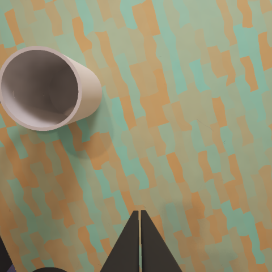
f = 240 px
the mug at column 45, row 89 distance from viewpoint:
0.30 m.
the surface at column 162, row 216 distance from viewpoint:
0.34 m.
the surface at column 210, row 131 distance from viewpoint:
0.32 m.
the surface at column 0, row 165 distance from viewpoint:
0.33 m.
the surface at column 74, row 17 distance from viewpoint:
0.30 m.
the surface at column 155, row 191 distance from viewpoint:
0.33 m.
